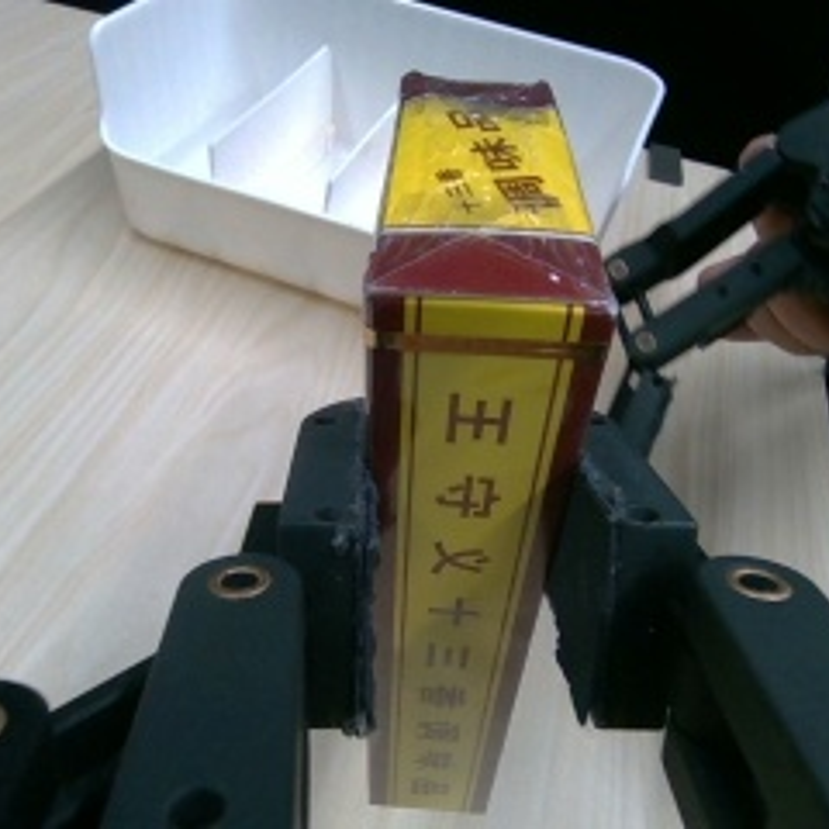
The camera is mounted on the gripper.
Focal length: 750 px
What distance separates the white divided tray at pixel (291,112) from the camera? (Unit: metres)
Close to 0.376m.

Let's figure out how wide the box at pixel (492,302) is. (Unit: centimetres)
About 2.3cm.

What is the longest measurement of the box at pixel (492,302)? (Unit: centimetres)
close to 12.3cm

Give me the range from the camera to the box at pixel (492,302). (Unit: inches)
Estimated at 2.8in.

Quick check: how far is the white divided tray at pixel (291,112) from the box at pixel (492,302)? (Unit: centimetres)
Around 34.0cm.

